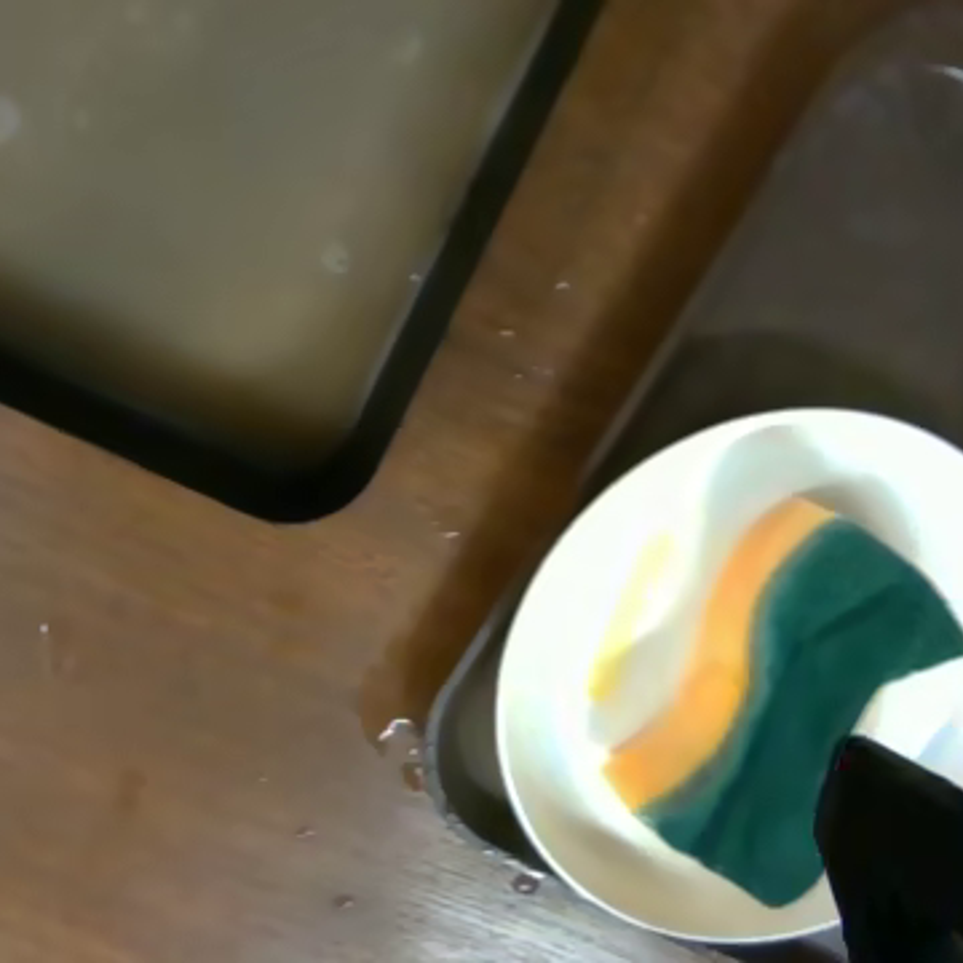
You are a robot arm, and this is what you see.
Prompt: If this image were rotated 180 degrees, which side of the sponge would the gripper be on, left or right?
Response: Right.

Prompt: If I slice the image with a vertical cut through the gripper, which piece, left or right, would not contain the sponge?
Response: Left.

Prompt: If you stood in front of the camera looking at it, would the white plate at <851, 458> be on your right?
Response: No.

